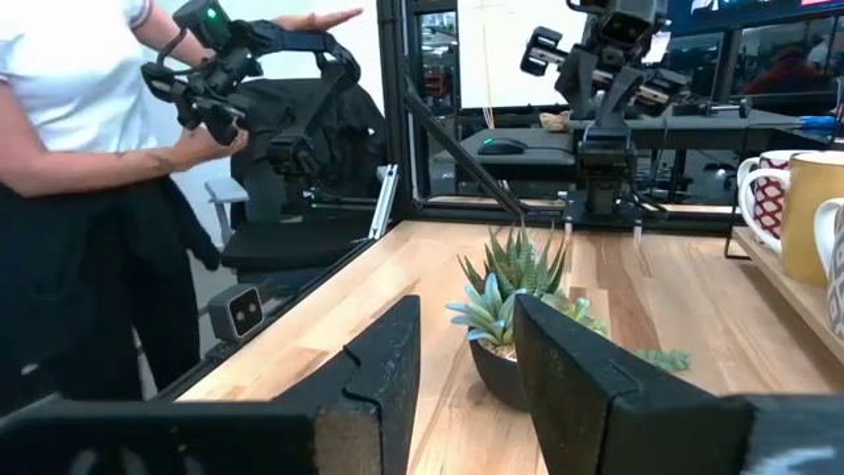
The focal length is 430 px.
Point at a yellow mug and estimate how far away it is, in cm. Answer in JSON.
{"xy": [813, 180], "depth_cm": 38.8}
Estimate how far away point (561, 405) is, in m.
0.076
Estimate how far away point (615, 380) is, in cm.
6.3
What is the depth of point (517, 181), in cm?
106.4
